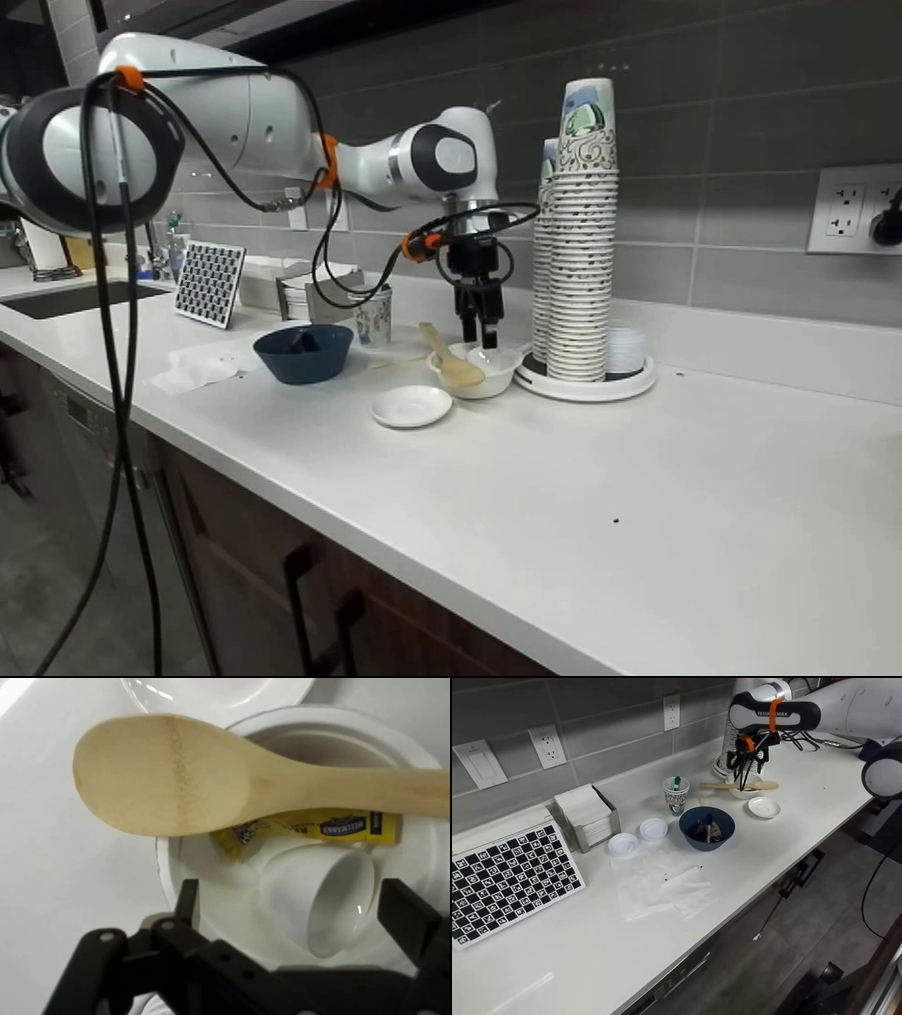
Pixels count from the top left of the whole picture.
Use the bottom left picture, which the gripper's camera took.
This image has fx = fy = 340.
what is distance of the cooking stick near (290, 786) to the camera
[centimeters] It's 14.6 centimeters away.
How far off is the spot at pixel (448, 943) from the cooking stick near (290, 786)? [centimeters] Roughly 8.1 centimeters in a straight line.
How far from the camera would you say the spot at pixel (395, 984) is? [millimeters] I'd say 89 millimeters.
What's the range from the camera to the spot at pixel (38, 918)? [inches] Around 11.5 inches.
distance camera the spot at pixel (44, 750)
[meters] It's about 0.242 meters away.
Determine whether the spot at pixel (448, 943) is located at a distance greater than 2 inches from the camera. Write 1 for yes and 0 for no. 1
